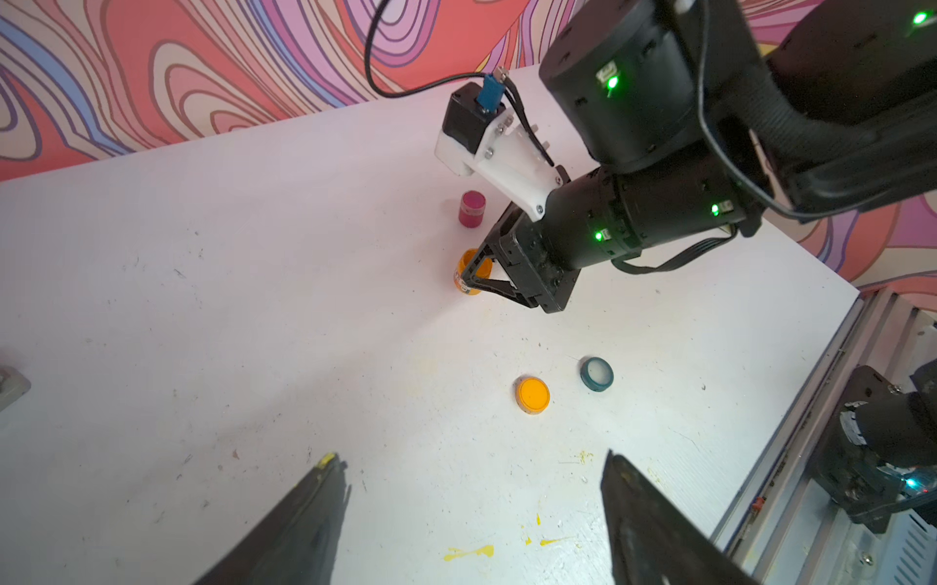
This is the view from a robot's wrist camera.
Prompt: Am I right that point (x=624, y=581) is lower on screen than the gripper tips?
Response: Yes

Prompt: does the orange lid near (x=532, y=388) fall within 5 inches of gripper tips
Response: No

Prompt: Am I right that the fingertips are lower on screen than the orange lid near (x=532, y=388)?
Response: Yes

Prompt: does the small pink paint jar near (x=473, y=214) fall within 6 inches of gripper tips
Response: No

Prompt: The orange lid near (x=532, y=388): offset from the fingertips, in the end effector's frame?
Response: 2.5 inches right / 5.9 inches down / 7.6 inches forward

